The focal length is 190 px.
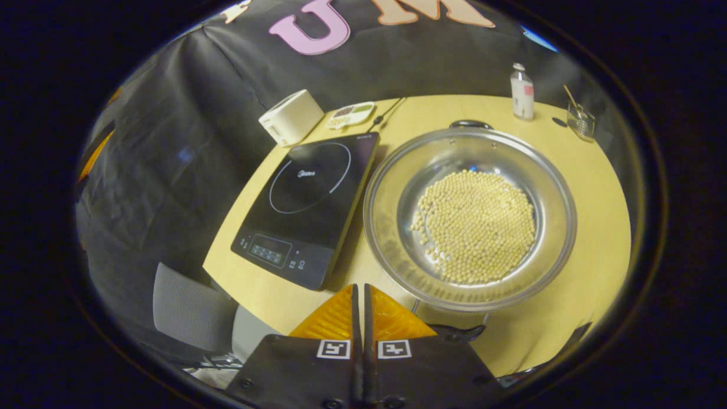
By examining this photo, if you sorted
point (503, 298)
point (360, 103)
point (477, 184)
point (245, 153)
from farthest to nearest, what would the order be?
point (245, 153), point (360, 103), point (477, 184), point (503, 298)

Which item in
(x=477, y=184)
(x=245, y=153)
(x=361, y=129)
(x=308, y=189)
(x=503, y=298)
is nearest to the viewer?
(x=503, y=298)

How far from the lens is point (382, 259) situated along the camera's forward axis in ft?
0.62

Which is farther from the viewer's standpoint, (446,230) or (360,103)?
(360,103)

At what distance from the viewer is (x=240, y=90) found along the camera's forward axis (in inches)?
19.54

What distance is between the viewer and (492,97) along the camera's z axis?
0.41 m

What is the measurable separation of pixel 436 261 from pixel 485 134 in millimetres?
221

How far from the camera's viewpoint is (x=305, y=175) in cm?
35.0

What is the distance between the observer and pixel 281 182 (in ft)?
1.21

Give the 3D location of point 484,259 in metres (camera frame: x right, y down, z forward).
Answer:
(0.152, 0.076, 0.193)

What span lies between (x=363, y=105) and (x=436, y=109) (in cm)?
24.5

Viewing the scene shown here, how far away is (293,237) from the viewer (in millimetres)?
270

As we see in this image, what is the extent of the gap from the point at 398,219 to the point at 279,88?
0.71 meters

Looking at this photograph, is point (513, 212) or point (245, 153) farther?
point (245, 153)

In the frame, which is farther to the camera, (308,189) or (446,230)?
(308,189)

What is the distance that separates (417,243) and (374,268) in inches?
2.81

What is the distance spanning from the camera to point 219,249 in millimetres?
396

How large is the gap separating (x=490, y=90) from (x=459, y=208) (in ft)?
1.75

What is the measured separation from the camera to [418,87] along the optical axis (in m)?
0.50

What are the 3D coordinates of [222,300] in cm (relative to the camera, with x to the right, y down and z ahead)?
(-67.8, 51.7, 60.7)

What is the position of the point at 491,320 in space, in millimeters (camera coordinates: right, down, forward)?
(154, 155, 145)

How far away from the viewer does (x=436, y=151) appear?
0.27 m

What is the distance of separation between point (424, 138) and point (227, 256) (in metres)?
0.51
